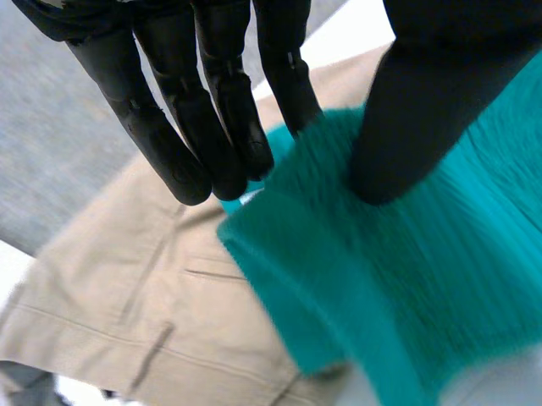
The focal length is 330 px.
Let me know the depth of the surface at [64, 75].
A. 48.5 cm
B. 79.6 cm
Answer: A
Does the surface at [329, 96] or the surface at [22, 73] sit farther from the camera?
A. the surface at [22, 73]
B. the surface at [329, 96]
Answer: A
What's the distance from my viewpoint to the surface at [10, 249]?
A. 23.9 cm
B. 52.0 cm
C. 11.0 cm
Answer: B
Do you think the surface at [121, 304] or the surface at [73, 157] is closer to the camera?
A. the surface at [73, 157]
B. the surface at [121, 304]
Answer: B
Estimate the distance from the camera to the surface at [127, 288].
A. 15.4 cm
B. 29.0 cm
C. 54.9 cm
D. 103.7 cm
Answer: B
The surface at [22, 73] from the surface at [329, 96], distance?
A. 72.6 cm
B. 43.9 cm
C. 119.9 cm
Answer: B
